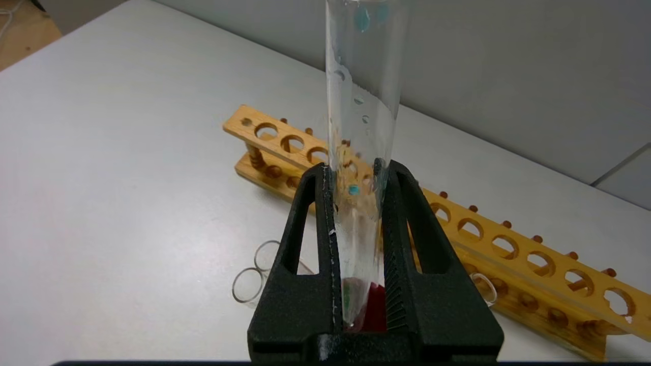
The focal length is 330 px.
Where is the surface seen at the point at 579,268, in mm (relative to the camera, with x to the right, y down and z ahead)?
(202, 65, 264)

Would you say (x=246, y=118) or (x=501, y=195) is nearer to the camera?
(x=246, y=118)

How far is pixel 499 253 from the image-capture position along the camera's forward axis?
294 mm

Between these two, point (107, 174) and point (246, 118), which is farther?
point (107, 174)

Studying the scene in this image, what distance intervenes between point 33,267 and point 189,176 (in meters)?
0.170

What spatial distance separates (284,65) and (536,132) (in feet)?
1.188

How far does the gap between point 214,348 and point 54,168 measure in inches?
11.40

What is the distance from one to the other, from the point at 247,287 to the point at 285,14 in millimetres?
378

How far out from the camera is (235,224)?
361 millimetres

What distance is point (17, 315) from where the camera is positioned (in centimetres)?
29.6

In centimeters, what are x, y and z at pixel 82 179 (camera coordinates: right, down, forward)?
(-28.3, -0.9, 37.8)

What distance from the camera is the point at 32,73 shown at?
1.522ft

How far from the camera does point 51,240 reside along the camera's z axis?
13.23 inches

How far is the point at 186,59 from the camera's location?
1.657 feet

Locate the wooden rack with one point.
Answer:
(508,249)

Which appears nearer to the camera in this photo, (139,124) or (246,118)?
(246,118)

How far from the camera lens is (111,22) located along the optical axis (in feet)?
1.773

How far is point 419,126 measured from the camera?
45.8 cm
